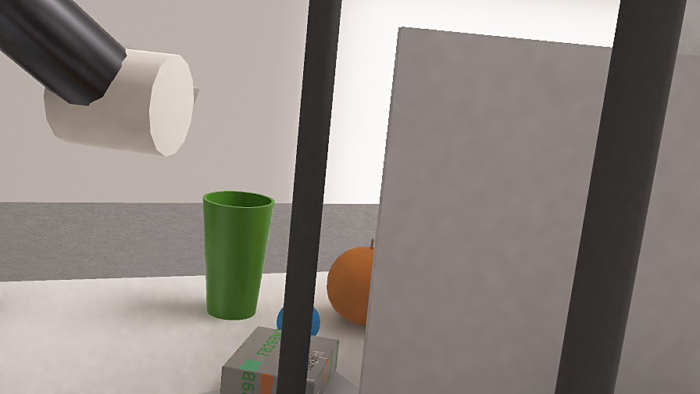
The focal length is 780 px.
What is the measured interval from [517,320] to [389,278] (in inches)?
3.03

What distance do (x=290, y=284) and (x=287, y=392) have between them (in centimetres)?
7.6

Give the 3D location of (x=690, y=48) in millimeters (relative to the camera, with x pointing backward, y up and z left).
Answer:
(-410, 78, -178)

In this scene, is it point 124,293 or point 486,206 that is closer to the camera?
point 486,206

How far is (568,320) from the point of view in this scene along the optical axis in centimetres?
27.4

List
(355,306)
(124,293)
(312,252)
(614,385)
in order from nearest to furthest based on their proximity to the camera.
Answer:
(614,385)
(312,252)
(355,306)
(124,293)

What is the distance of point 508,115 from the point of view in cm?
41.2

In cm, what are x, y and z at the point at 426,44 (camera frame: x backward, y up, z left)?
(-42.5, 8.3, -4.2)

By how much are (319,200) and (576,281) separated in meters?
0.25

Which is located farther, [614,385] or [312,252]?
[312,252]

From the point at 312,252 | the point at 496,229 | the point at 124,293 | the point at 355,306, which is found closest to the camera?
the point at 496,229

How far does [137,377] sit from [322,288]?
288mm

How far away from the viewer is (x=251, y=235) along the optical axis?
732mm

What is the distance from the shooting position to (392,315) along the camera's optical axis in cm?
45.9

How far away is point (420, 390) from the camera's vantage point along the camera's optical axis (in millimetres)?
459

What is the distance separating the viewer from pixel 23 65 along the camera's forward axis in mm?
507

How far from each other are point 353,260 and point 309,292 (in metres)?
0.24

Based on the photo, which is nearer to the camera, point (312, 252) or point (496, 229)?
point (496, 229)

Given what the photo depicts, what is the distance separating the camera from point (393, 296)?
0.46 metres

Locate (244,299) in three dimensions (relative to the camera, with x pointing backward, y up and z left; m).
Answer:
(-0.751, -0.098, 0.102)

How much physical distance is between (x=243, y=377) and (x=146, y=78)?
23.2 cm

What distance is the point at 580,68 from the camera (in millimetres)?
393

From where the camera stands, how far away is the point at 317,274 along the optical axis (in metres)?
0.92
